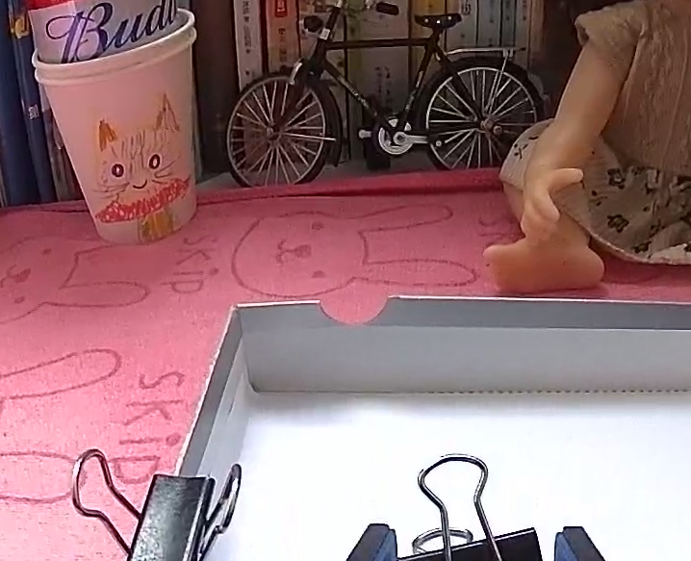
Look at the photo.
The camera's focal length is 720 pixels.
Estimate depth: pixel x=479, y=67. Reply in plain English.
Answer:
Seen from the camera, pixel x=479, y=67 lies at a depth of 36.8 centimeters.
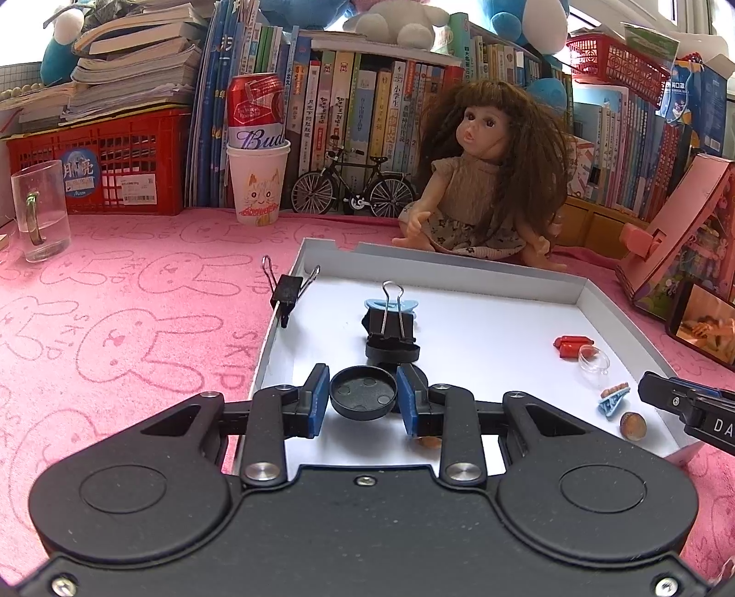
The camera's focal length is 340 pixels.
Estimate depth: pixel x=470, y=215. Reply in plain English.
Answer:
Seen from the camera, pixel x=470, y=215 lies at a depth of 39.4 centimeters.
